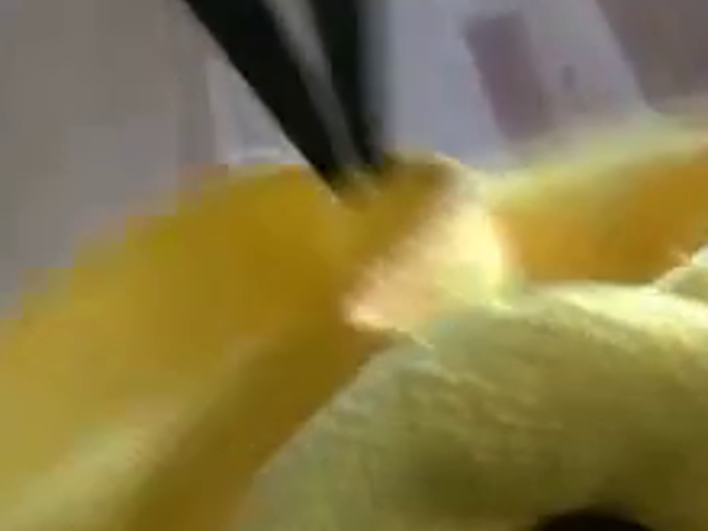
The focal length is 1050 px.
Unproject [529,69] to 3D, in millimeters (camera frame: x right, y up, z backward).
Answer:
(56, 61, -329)

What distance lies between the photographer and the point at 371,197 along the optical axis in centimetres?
16.4

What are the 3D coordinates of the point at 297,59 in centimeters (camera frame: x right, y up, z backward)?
(-0.7, 2.9, -15.6)

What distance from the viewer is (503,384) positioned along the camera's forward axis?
0.094 meters

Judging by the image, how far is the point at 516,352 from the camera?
3.75 inches

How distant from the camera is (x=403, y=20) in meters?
0.359

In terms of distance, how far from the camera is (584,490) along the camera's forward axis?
3.73 inches

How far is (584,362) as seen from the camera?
0.307ft

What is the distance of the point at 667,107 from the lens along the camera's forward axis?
30.3 centimetres

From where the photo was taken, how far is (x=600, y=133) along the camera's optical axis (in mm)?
306

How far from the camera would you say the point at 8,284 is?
35.3cm

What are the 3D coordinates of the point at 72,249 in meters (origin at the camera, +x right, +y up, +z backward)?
(-0.088, 0.004, -0.353)
